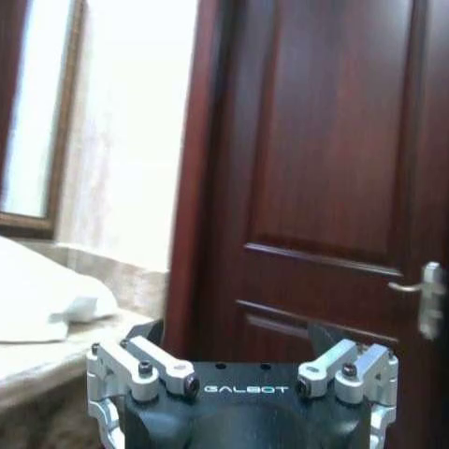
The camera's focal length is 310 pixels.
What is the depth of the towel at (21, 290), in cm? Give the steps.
Physical span ~ 19.9 cm
Opposite edges: (11, 342), (30, 249)
Span in the image = sqrt((30 - 11)**2 + (342 - 249)**2) = 95 px
Depth = focal length * physical span / span in the image = 310 * 19.9 / 95 = 64.9 cm
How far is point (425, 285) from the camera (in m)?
0.789
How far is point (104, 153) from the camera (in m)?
1.039
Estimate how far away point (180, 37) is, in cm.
98.9
